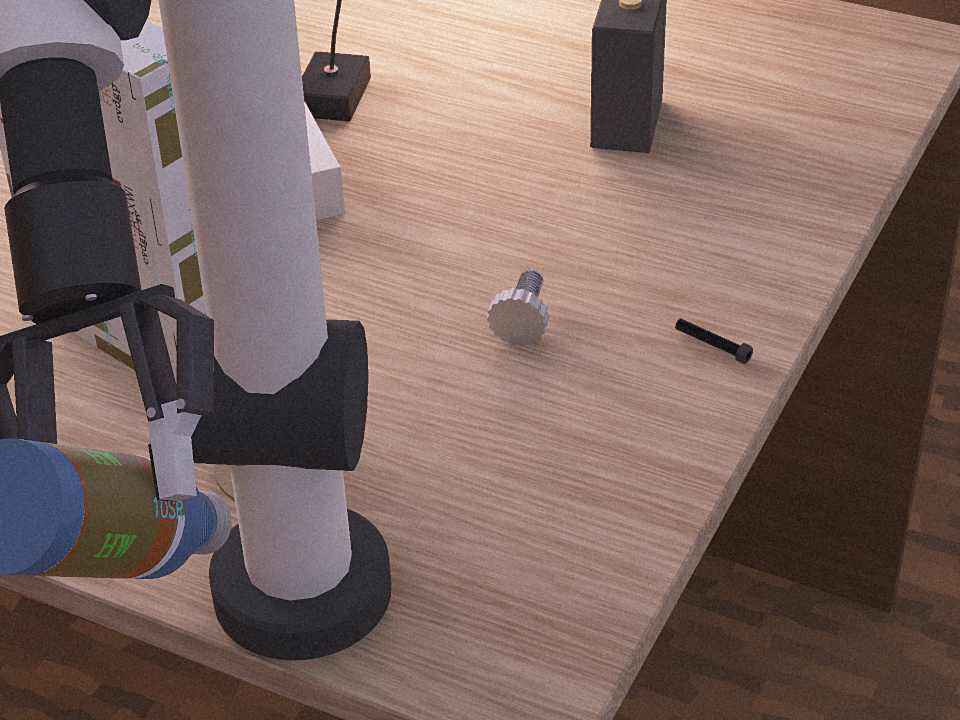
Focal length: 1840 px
From where the picture was taken, the bottle at <97, 515> is about 0.75m away.
The bolt at <716, 341> is at a depth of 1.45m.
Of the point at <218, 492> and the point at <49, 699>, the camera is farther from the point at <49, 699>.
